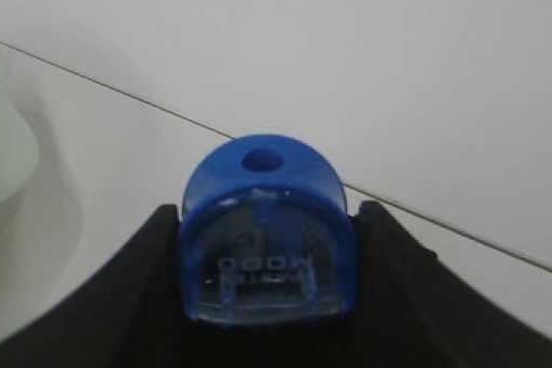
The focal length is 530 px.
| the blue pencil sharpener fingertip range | 0.017 m |
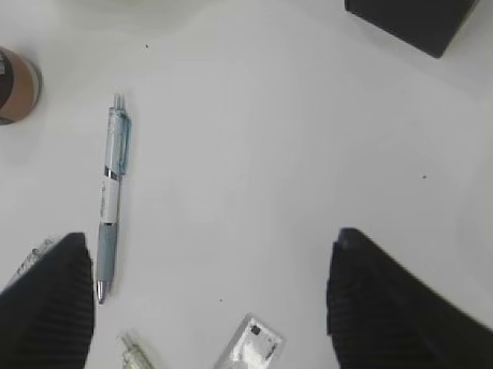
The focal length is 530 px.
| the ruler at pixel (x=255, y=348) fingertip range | 0.252 m |
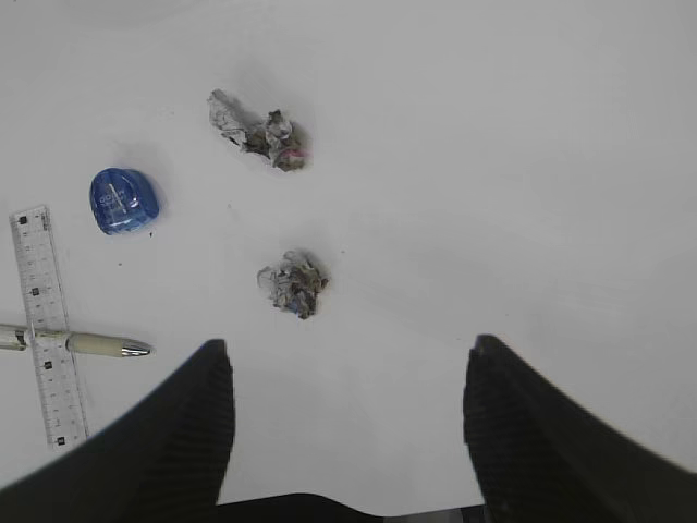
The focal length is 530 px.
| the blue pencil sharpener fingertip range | 0.265 m |
